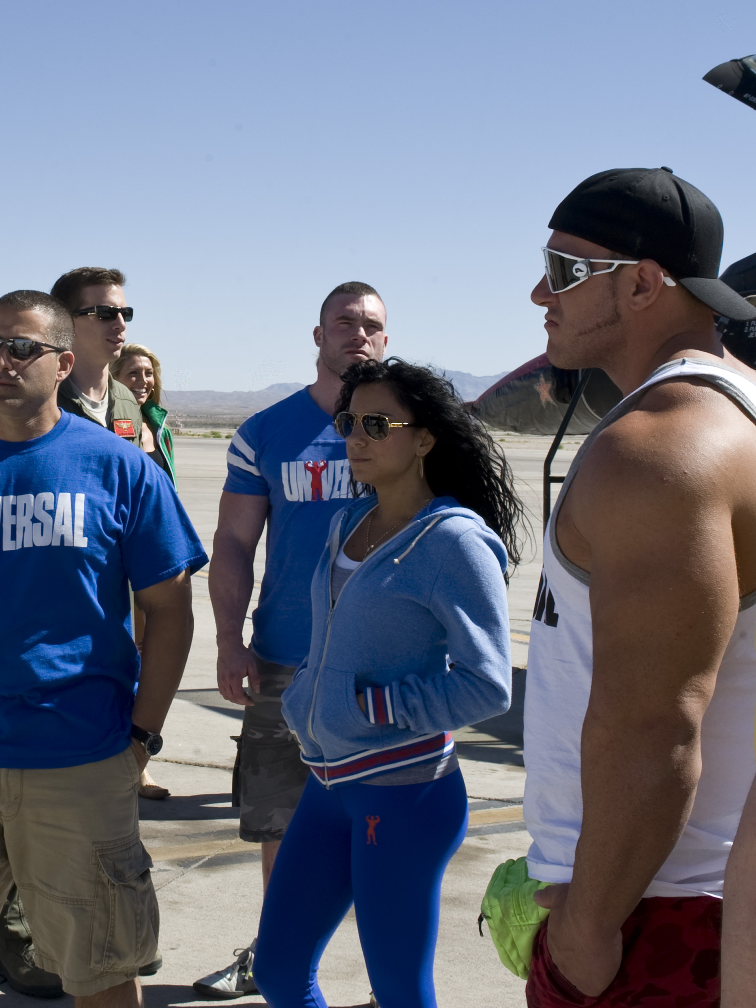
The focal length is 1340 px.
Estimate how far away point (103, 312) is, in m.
3.449
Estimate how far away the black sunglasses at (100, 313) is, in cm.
347.0
